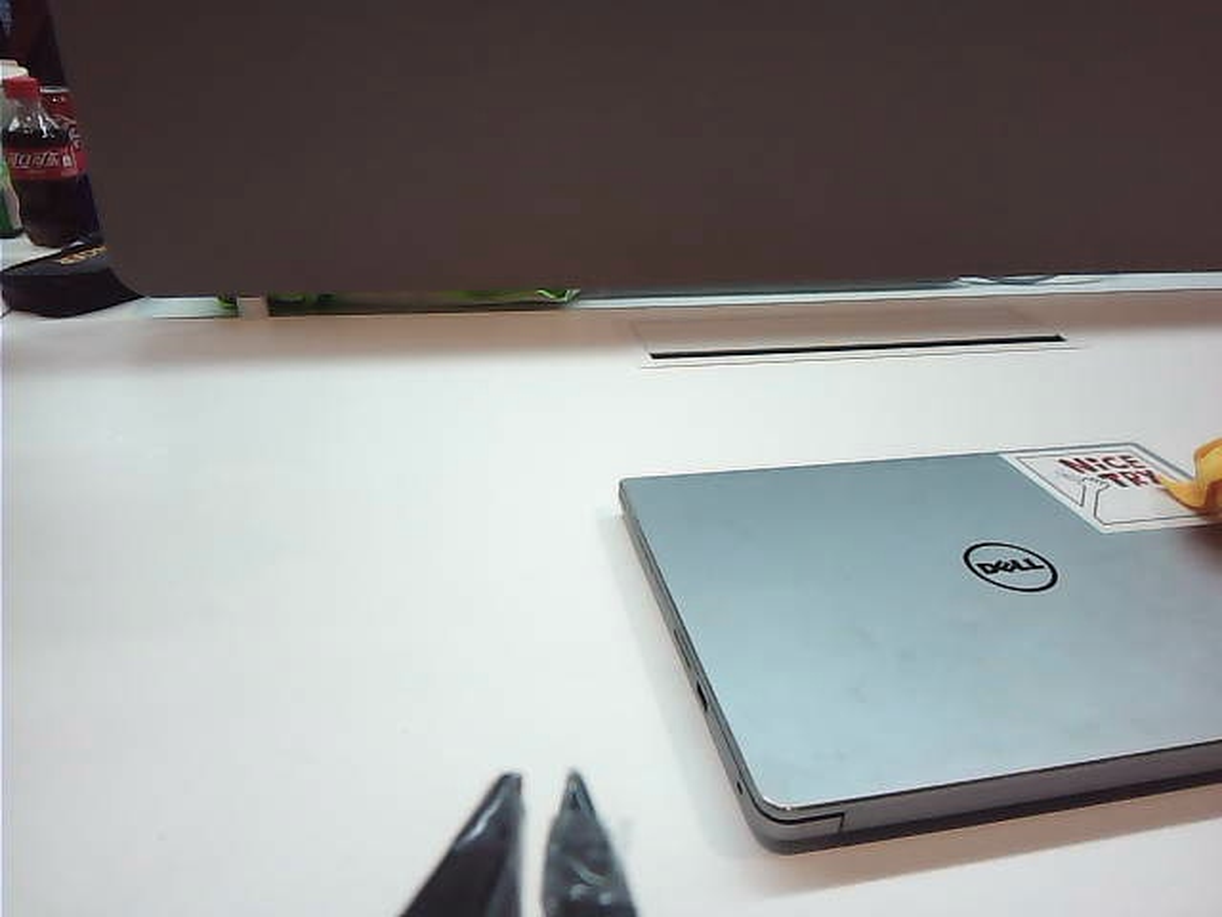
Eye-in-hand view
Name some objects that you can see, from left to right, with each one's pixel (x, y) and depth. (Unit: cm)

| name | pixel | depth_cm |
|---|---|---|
| Coca-Cola bottle | [46, 174] | 84.9 |
| black round object | [79, 279] | 72.9 |
| dark brown panel | [237, 146] | 67.4 |
| silver Dell laptop | [883, 648] | 34.7 |

